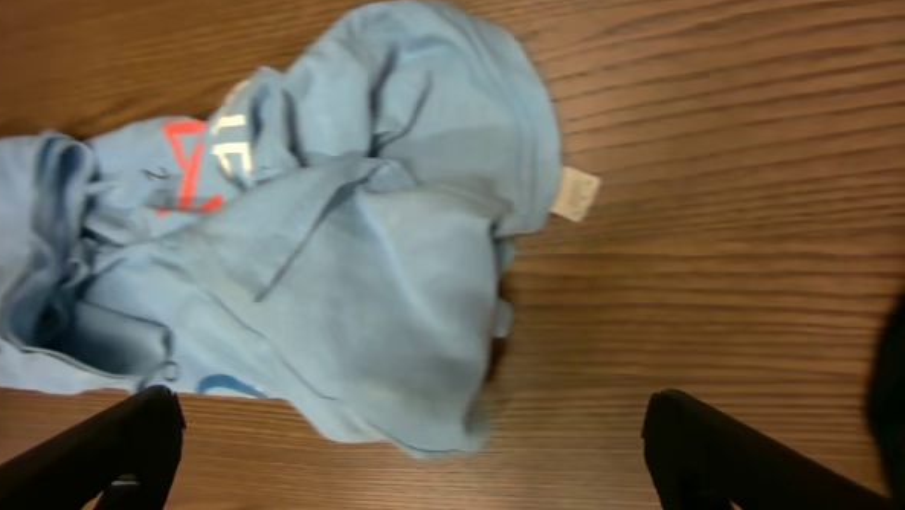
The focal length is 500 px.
Query: how far forward along the approach axis is the paper tag relative to the finger tips
A. 12.7 inches B. 2.3 inches C. 7.1 inches D. 4.0 inches
Result: C
Query: Along the viewing direction, how far away is the grey garment at (x=292, y=248)?
A. 10.2 inches B. 20.6 inches
Result: A
Query: Sideways distance, fingertips to the paper tag?
A. right 3.5 inches B. left 3.5 inches
Result: A
Query: Tell me whether the grey garment at (x=292, y=248) sits left of the fingers.
A. No B. Yes
Result: B
